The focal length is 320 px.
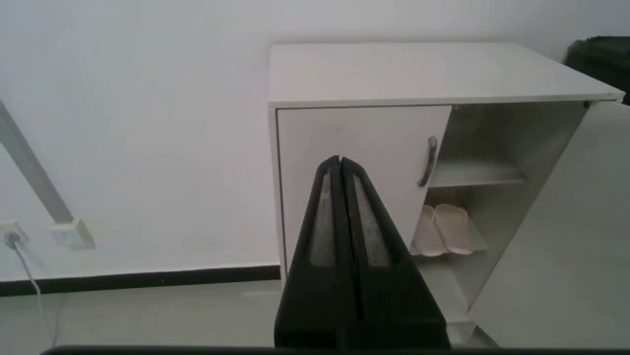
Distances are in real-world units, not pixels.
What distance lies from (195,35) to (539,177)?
0.679 m

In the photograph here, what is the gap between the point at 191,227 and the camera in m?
0.879

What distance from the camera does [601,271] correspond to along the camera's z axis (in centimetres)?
52.9

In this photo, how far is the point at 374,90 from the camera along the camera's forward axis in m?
0.416

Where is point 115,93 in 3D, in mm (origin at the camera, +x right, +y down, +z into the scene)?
(-396, -175, 639)

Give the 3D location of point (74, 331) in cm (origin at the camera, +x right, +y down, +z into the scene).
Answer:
(-68.8, 42.9, 91.7)

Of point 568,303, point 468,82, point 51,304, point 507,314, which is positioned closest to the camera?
point 468,82

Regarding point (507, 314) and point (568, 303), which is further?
point (507, 314)

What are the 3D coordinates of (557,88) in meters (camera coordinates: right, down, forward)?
(0.332, -0.127, 0.440)

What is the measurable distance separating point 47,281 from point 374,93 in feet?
3.659

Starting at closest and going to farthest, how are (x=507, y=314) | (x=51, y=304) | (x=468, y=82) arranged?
(x=468, y=82), (x=507, y=314), (x=51, y=304)

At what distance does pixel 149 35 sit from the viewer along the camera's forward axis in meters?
0.581

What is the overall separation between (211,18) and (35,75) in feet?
1.166

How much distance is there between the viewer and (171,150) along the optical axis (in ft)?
2.385

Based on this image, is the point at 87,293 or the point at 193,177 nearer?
the point at 193,177

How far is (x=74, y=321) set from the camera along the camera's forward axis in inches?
36.85

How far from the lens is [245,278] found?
1.020 metres

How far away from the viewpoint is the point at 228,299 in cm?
98.6

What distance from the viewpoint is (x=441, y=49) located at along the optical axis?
0.586 meters

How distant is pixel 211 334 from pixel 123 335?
24.9 cm

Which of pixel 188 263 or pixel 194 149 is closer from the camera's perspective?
pixel 194 149

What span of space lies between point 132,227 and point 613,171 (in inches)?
39.89

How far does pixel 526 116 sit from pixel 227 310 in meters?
0.904
